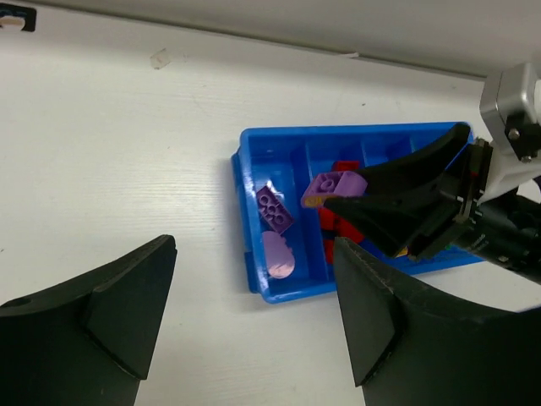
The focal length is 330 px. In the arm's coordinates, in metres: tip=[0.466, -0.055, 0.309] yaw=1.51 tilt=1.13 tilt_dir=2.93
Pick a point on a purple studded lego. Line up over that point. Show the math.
Purple studded lego: pixel (347, 183)
Spot straight below the gripper: (191, 266)
Offset right in the image: about 0.126 m
Offset up in the image: about 0.074 m
Image right, in the arm's axes = (cos(yaw), sin(yaw)) = (cos(1.51), sin(1.51)) = (0.061, 0.998)
Image up, in the arm's axes = (-sin(yaw), cos(yaw)) = (-0.998, 0.061)
Move = offset right * image right + offset up * image up = 0.126 * (0.061, 0.998) + 0.074 * (-0.998, 0.061) = (-0.066, 0.130) m
Target = tip + move = (0.466, -0.055) + (-0.066, 0.130) = (0.400, 0.075) m
Length of the move = sqrt((-0.066)^2 + 0.130^2) = 0.146 m
Lined up already (within 0.02 m)? 0.146 >= 0.02, so no
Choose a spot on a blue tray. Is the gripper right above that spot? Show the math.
Blue tray: pixel (279, 158)
Spot straight below the gripper: (191, 266)
Offset right in the image: about 0.111 m
Offset up in the image: about 0.151 m
Image right, in the arm's axes = (cos(yaw), sin(yaw)) = (cos(1.51), sin(1.51)) = (0.061, 0.998)
Image up, in the arm's axes = (-sin(yaw), cos(yaw)) = (-0.998, 0.061)
Move = offset right * image right + offset up * image up = 0.111 * (0.061, 0.998) + 0.151 * (-0.998, 0.061) = (-0.144, 0.120) m
Target = tip + move = (0.466, -0.055) + (-0.144, 0.120) = (0.322, 0.065) m
Length of the move = sqrt((-0.144)^2 + 0.120^2) = 0.187 m
Lined up (within 0.02 m)? 0.187 >= 0.02, so no
